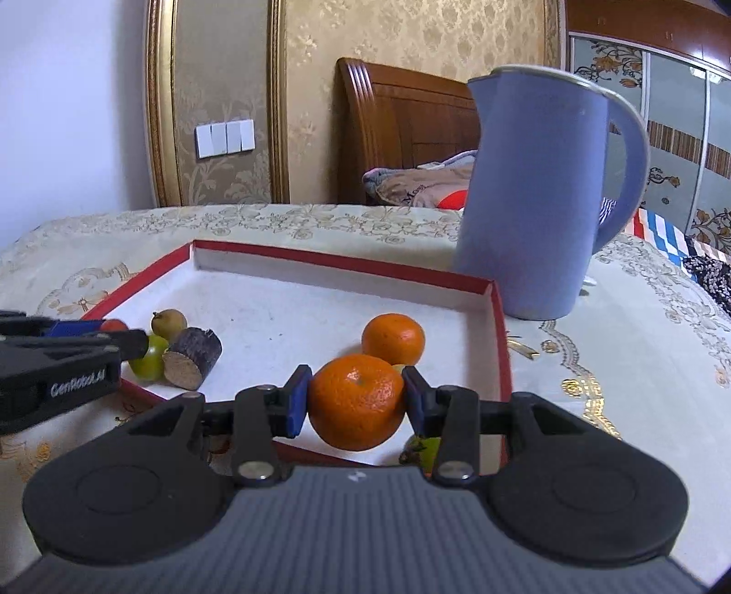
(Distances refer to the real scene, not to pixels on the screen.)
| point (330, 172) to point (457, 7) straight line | 117 cm |
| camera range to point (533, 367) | 24 cm |
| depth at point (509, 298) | 30 cm |
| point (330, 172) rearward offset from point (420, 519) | 114 cm |
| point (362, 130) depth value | 106 cm |
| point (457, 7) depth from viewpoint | 122 cm |
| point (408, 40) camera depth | 115 cm |
